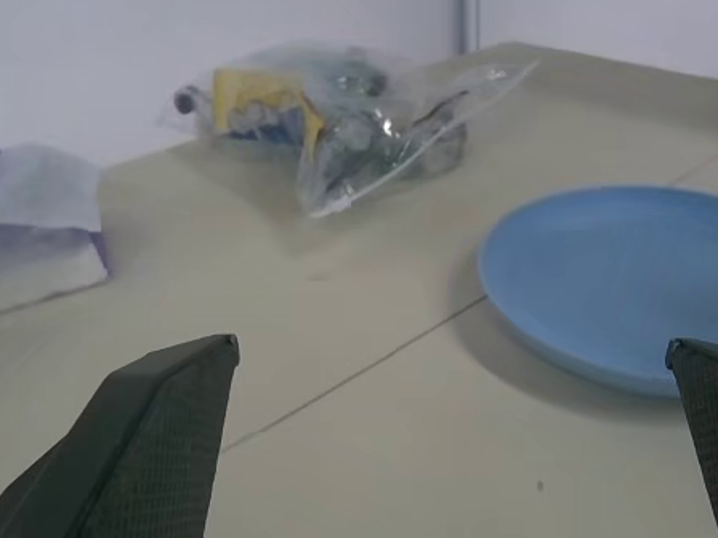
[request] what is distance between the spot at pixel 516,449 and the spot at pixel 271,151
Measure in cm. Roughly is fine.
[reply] Straight line: 36 cm.
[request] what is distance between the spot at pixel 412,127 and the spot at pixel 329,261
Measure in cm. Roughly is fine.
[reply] Straight line: 13 cm.
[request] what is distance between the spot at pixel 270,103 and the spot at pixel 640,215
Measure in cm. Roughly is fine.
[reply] Straight line: 30 cm.
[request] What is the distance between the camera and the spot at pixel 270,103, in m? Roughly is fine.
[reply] I'd estimate 0.52 m.
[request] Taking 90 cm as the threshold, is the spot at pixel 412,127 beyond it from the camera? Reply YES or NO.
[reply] NO.
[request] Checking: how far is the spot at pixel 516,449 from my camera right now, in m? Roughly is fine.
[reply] Approximately 0.26 m.
